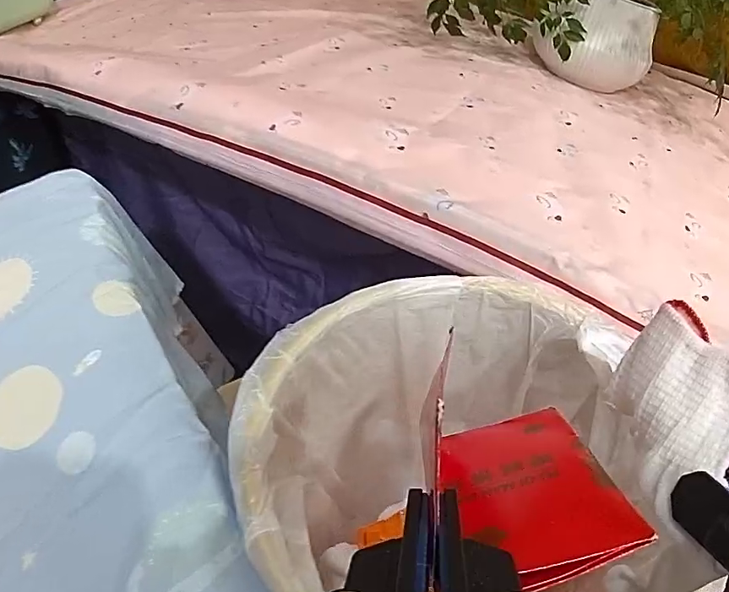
**Does this frame include the white-lined trash bin? Return a boolean.**
True

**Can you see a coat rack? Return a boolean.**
False

**Is there a pink-covered table in view? Return a boolean.**
True

**Can you tell how far point 46,388 is from the camera? Give it in m.**
0.246 m.

**What is the depth value of the potted plant seen at 601,35? Give it in m.**
0.526 m.

**Find a red folded card. Give the pixel, then the depth in m.**
533,496, 0.123 m

**What's the z-distance of point 140,130 from the camera? Give it in m.**
0.425 m.

